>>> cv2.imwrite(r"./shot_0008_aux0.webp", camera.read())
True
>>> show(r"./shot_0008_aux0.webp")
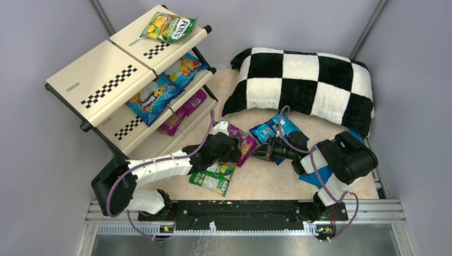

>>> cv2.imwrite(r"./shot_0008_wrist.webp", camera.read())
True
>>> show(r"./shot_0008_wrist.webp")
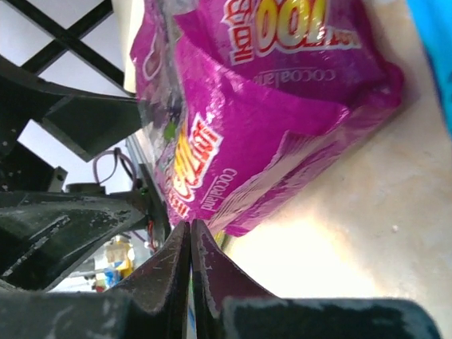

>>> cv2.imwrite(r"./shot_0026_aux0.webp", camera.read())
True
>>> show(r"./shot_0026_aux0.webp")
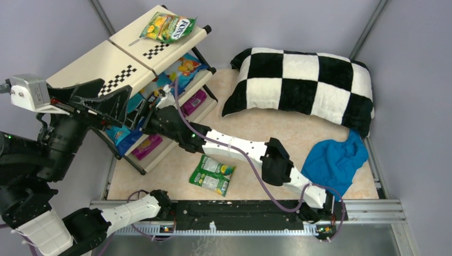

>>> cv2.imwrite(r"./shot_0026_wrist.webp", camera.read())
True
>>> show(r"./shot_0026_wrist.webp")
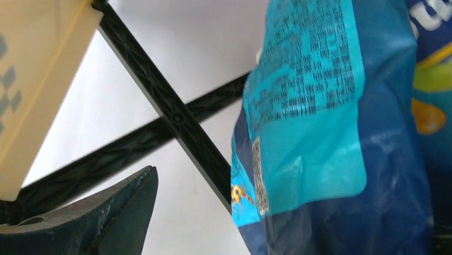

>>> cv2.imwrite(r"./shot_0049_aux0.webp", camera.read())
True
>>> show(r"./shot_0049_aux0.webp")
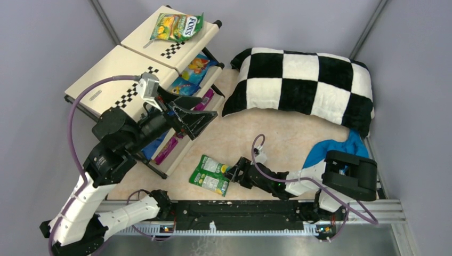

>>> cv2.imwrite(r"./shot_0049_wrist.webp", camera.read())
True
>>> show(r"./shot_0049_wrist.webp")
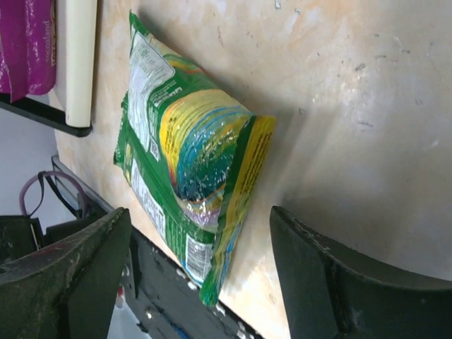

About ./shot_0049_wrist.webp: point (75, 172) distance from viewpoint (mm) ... 472
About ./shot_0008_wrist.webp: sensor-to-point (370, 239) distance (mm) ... 135
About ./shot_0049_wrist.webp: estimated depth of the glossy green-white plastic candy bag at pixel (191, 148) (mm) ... 138
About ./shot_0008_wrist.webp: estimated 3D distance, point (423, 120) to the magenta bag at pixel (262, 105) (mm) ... 52
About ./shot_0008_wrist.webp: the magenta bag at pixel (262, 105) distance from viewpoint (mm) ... 100
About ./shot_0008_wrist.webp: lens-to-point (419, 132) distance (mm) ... 112
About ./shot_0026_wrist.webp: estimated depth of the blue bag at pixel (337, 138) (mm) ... 73
